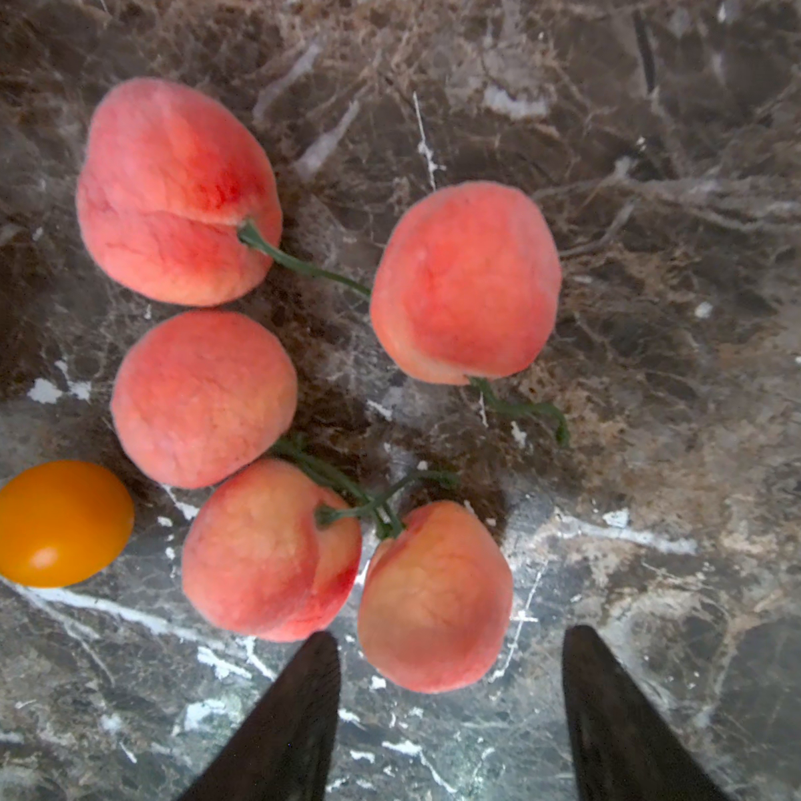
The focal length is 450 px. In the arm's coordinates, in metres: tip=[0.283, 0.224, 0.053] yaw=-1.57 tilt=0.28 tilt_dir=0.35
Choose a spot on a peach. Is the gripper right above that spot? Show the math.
Peach: at (175, 176)
Going straight down, the gripper lands at: (457, 631)
Gap right in the image ~ -0.055 m
Gap up in the image ~ 0.090 m
Image right, in the arm's axes = (cos(yaw), sin(yaw)) = (cos(-1.57), sin(-1.57)) = (0.001, -1.000)
Image up, in the arm's axes = (-sin(yaw), cos(yaw)) = (1.000, 0.001)
Move = gap right * image right + gap up * image up = -0.055 * (0.001, -1.000) + 0.090 * (1.000, 0.001) = (0.090, 0.055) m
New position = tip + move = (0.283, 0.224) + (0.090, 0.055) = (0.373, 0.279) m
Distance to move = sqrt(0.090**2 + 0.055**2) = 0.105 m
Lined up (within 0.02 m)? 0.105 >= 0.02, so no
